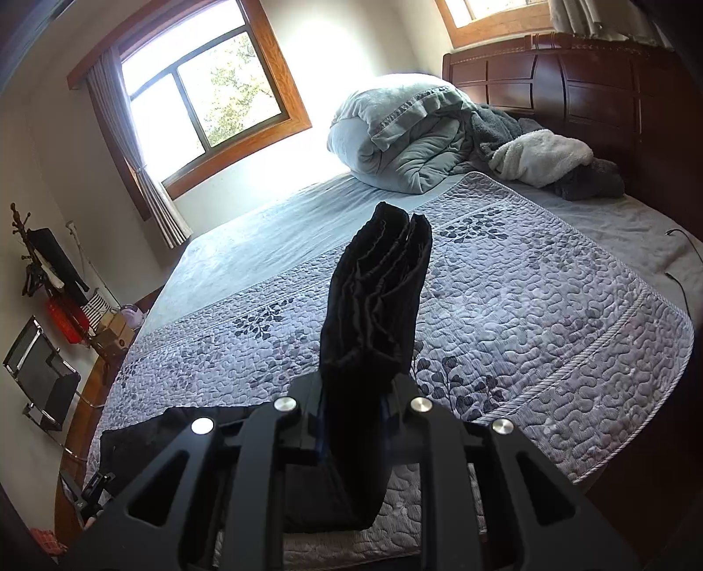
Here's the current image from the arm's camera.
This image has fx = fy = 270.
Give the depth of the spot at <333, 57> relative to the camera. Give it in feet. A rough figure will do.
Around 5 ft
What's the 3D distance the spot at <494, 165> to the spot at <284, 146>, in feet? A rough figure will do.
Around 5 ft
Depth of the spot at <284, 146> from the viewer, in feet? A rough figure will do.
Around 6 ft
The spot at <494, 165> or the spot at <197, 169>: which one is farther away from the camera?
The spot at <197, 169>
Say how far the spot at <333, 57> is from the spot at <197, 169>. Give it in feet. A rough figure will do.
Around 5 ft
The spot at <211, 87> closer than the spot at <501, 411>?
Nope
